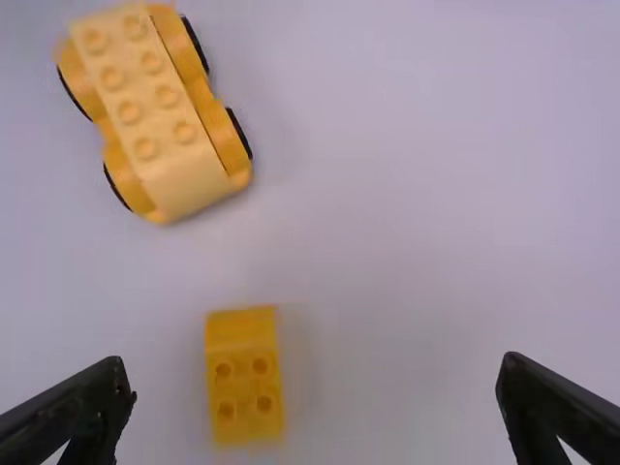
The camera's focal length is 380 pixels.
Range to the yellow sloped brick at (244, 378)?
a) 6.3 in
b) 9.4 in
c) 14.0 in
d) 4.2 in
a)
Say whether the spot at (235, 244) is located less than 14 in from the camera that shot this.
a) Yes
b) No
a)
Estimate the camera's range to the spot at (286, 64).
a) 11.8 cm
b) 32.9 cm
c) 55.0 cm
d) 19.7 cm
d)
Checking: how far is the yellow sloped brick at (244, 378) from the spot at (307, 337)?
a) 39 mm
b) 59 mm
a)
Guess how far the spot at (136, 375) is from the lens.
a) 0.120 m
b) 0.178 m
b)
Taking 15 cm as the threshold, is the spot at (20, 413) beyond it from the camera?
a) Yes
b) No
b)
